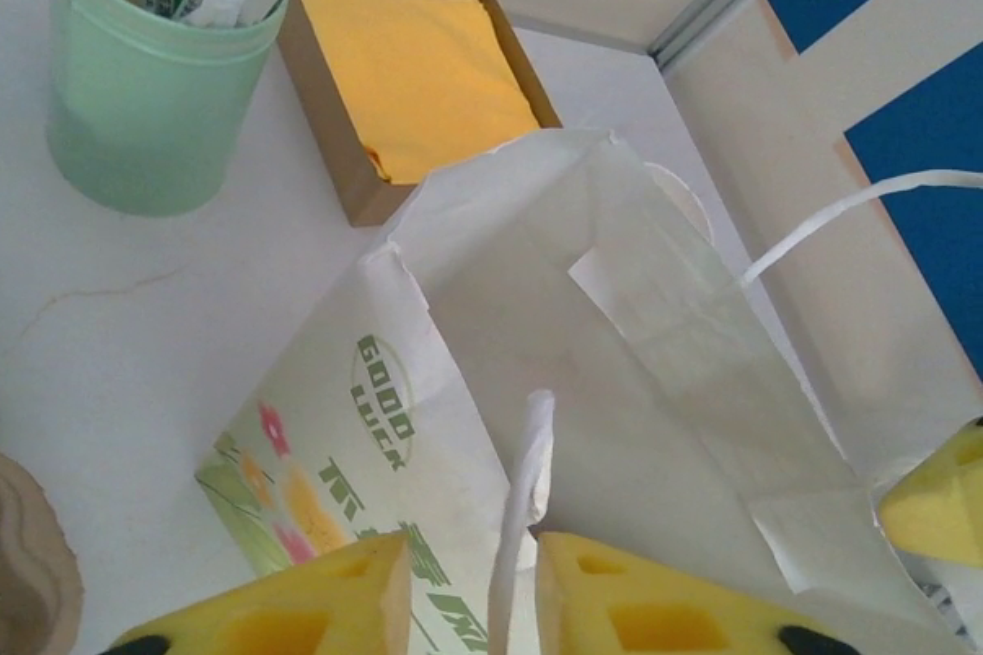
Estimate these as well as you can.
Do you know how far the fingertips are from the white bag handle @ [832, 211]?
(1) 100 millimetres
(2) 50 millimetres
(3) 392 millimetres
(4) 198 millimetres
(4)
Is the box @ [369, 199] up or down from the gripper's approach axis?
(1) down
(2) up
(1)
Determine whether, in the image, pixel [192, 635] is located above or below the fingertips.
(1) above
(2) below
(2)
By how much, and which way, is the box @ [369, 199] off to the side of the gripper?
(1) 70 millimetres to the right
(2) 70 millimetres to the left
(2)
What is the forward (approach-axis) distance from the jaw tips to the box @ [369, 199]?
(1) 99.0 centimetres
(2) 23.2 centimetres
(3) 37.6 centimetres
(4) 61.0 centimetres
(3)
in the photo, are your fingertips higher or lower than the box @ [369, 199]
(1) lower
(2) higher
(1)
